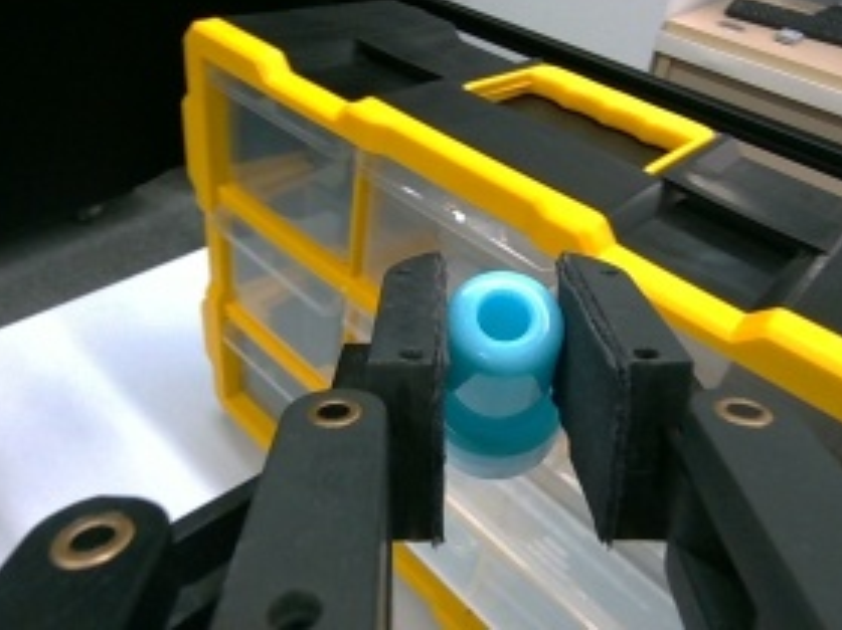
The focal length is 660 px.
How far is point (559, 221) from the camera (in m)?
0.237
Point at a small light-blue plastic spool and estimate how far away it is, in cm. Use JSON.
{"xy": [502, 366], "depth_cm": 9.5}
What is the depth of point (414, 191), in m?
0.284
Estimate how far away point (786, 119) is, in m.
1.261
